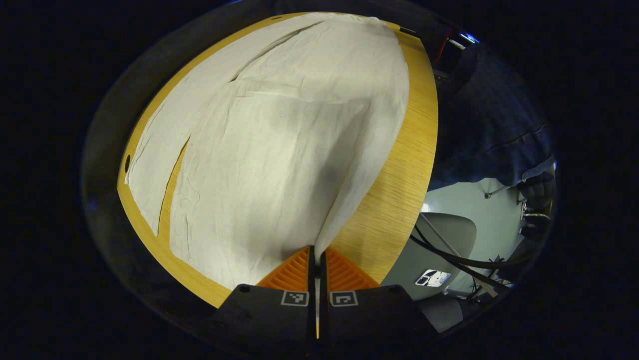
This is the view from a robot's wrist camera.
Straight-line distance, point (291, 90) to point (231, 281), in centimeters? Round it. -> 26
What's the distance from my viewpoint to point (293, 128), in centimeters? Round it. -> 14
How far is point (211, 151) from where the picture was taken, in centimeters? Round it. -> 15
